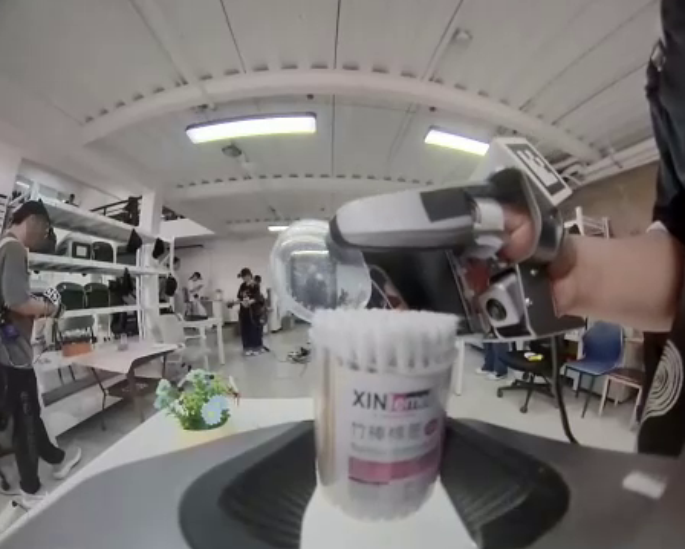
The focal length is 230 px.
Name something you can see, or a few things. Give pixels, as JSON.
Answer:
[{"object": "clear round lid", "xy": [318, 266]}]

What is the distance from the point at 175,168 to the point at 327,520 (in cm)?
399.5

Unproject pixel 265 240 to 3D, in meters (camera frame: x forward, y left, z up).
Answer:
(5.017, 1.693, 0.757)

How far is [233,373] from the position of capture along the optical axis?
114.76 inches

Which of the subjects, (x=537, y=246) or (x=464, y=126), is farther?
(x=464, y=126)

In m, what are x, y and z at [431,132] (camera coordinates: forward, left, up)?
(1.804, -0.747, 1.276)

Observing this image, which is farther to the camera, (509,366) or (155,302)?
(155,302)

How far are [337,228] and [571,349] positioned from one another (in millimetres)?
3057

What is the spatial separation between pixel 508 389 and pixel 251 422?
2.444 metres

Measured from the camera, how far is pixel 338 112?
2.121 m

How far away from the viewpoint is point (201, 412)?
1.147ft

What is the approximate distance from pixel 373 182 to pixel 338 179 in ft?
1.834

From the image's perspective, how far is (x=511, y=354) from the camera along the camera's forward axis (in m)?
1.859

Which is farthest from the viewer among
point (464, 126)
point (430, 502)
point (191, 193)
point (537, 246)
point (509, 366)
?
point (191, 193)

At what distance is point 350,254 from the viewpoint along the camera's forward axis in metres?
0.147

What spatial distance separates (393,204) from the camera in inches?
4.90

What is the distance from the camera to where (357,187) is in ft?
11.893

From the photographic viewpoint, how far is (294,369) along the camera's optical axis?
3.136 metres
